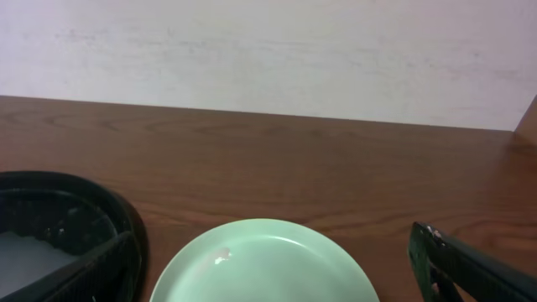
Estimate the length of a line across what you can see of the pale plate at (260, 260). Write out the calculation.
Actual size ~ 17.5 cm
Edge pixels: (171, 260), (353, 260)
Size in pixels = 353 - 171 = 182 px
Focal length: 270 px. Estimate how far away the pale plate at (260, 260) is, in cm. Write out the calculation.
Depth = focal length * actual size / size in pixels = 270 * 17.5 / 182 = 26.0 cm
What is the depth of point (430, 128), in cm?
61.1
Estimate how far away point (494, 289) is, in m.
0.06
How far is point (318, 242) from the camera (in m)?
0.29
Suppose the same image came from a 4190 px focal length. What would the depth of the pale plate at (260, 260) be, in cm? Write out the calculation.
Depth = focal length * actual size / size in pixels = 4190 * 17.5 / 182 = 402.9 cm
